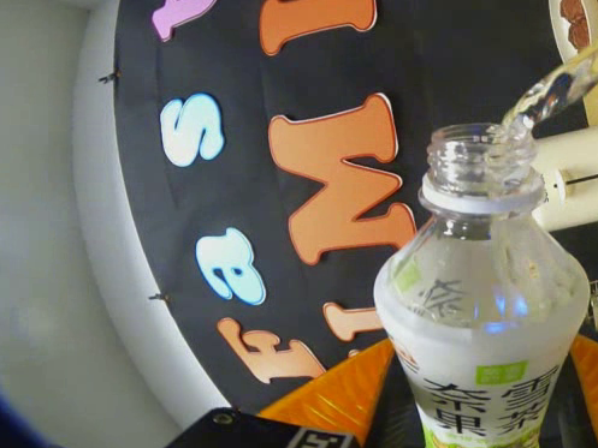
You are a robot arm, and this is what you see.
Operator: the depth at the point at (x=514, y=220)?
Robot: 3.3 inches
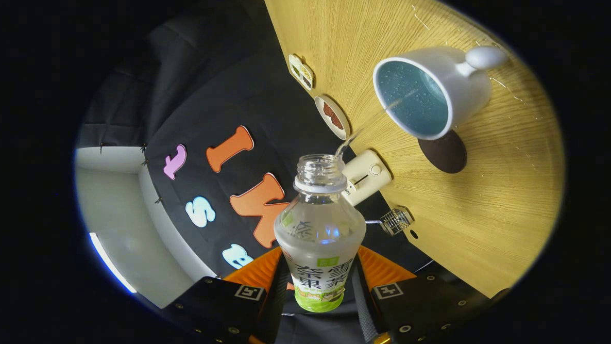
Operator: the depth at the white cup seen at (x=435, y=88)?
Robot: 4.5 inches
